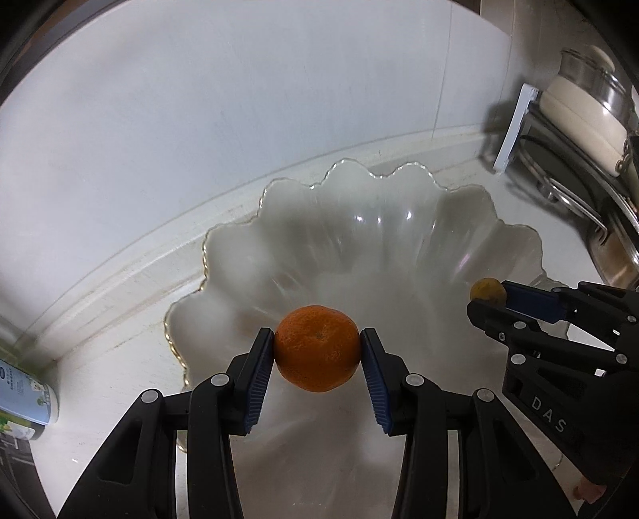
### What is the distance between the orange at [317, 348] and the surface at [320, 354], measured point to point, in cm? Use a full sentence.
As the crow flies, the orange at [317, 348] to the surface at [320, 354] is 0.3 centimetres.

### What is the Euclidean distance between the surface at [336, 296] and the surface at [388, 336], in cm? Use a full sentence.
The Euclidean distance from the surface at [336, 296] to the surface at [388, 336] measures 5.1 centimetres.

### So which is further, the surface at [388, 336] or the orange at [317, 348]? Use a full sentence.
Comparing the orange at [317, 348] and the surface at [388, 336], the more distant object is the surface at [388, 336].

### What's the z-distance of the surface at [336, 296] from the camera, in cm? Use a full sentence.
Looking through the camera, the surface at [336, 296] is about 19.1 centimetres away.

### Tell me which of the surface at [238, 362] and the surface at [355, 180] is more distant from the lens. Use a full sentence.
Of the surface at [238, 362] and the surface at [355, 180], the more remote from the camera is the surface at [355, 180].

